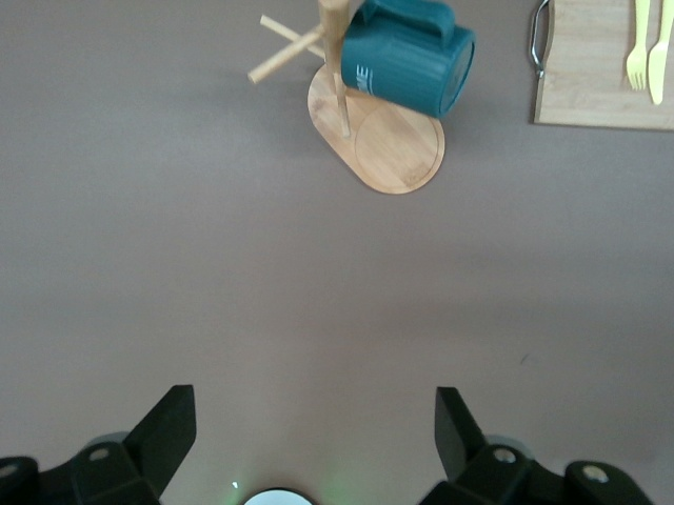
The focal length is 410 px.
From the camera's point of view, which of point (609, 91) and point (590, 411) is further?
point (590, 411)

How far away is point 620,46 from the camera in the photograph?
0.551 metres

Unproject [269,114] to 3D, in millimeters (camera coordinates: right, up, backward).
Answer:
(-102, 206, -585)

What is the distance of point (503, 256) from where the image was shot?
618mm

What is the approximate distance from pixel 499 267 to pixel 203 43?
541 millimetres

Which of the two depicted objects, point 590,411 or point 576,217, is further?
point 590,411

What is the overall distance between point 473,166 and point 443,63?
29.0 cm

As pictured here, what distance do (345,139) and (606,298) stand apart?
46.8 cm

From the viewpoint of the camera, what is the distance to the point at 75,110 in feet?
1.920

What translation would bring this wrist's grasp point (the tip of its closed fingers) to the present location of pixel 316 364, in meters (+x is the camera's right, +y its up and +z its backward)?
(-0.028, -0.109, -0.485)

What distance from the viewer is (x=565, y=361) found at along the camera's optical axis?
645 millimetres

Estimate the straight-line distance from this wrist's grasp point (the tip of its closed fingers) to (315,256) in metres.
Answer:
0.461

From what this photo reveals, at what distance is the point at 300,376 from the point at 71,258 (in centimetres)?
39.9

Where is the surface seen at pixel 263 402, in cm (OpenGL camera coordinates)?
(-12.4, -23.7, -66.2)

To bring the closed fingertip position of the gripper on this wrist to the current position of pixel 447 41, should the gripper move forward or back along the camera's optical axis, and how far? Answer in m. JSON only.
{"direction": "forward", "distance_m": 0.158}

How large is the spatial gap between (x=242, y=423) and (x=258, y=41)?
58.7cm

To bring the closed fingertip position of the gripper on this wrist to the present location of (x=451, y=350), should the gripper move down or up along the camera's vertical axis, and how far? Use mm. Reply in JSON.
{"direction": "down", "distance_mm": 86}

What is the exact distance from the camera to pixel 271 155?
0.595 metres

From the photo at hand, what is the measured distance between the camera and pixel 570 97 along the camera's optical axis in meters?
0.563

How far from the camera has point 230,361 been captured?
2.132 ft

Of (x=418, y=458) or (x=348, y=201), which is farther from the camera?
(x=418, y=458)

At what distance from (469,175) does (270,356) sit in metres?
0.412

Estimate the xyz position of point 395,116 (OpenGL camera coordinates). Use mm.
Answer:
(78, 199, -574)

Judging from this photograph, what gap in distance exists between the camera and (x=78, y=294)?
63.1 centimetres

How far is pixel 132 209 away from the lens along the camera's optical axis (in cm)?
60.9
